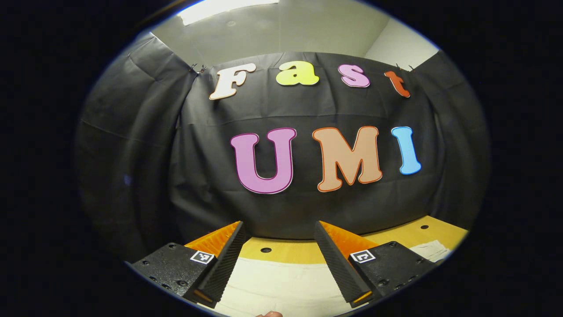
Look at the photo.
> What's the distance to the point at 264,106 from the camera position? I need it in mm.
It's roughly 693mm from the lens.
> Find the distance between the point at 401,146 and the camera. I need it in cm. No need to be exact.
It's 56cm away.
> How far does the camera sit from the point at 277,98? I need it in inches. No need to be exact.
It's 27in away.
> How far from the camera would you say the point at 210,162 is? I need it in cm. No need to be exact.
67cm or so.
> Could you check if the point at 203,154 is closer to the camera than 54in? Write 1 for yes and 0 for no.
1
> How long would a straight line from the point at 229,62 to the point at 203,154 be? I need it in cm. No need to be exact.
roughly 95cm
